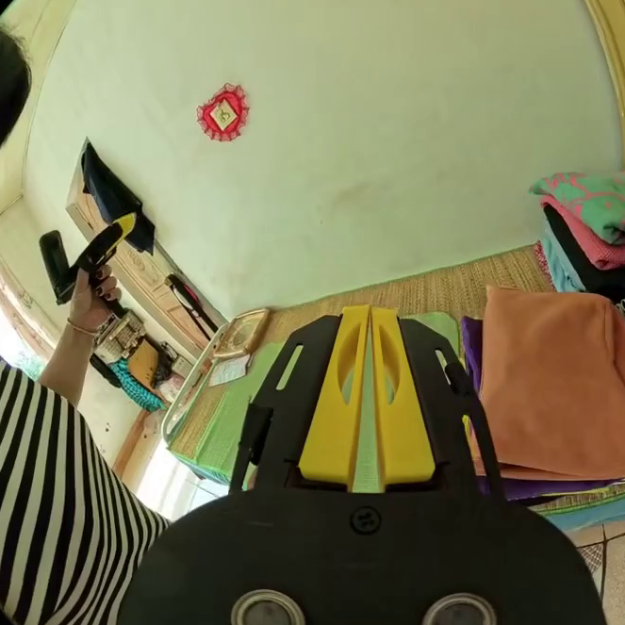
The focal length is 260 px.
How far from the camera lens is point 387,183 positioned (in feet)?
3.057

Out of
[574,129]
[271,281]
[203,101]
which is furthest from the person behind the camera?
[271,281]

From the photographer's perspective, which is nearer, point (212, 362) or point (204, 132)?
point (204, 132)

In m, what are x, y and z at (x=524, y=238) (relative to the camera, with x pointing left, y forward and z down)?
(-0.878, 0.845, -0.327)

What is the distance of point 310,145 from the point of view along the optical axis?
0.925 m

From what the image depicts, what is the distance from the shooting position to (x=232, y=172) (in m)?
1.114

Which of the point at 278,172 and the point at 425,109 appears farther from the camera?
the point at 278,172

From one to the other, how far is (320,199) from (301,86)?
0.472 m

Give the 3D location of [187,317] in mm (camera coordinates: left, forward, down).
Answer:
(1172, 2356, 41)

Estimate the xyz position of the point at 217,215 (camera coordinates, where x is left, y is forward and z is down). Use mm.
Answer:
(518, 1323, -502)

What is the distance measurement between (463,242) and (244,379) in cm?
126.5

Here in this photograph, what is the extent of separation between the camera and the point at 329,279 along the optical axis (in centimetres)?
138.8

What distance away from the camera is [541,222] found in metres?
0.766

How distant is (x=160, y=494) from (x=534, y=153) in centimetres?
347.5

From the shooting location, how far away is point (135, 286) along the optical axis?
233.6cm

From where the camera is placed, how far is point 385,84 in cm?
68.1

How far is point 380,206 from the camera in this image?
1012 mm

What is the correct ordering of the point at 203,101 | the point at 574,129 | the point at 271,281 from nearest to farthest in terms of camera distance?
the point at 574,129, the point at 203,101, the point at 271,281

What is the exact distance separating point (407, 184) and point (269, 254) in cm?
79.4

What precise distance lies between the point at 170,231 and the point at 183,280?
1.337 feet

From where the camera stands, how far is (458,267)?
1.041 meters

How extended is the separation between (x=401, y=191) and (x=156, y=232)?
4.971ft

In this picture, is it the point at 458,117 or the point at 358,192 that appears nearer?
the point at 458,117
